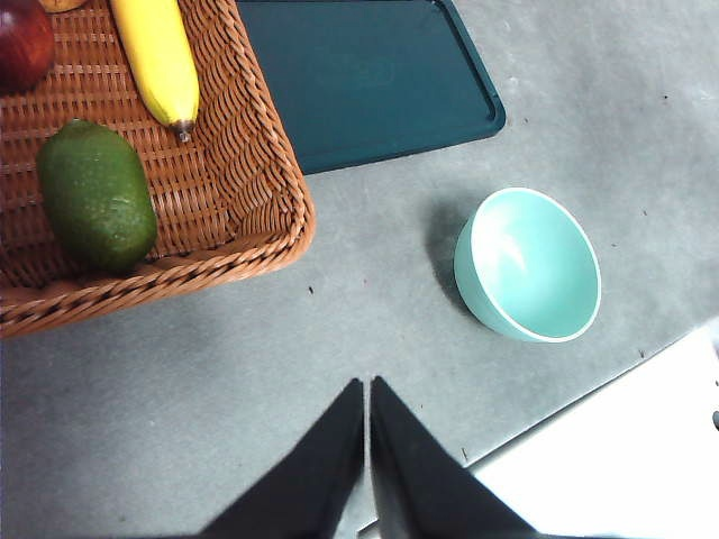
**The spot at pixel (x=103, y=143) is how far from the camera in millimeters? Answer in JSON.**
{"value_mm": 267}

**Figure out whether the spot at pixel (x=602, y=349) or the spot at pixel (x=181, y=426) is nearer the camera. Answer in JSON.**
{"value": "spot at pixel (x=181, y=426)"}

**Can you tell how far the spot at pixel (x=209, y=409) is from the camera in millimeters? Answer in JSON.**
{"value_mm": 300}

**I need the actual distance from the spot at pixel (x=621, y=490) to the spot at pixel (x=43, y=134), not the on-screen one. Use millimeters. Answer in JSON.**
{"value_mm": 483}

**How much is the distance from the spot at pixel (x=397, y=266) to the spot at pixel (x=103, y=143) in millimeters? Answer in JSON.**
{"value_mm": 211}

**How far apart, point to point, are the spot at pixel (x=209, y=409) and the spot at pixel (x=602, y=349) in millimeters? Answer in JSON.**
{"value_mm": 337}

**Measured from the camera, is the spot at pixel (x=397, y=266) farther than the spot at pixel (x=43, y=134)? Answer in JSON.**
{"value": true}

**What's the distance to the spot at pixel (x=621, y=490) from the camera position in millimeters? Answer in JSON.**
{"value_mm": 410}

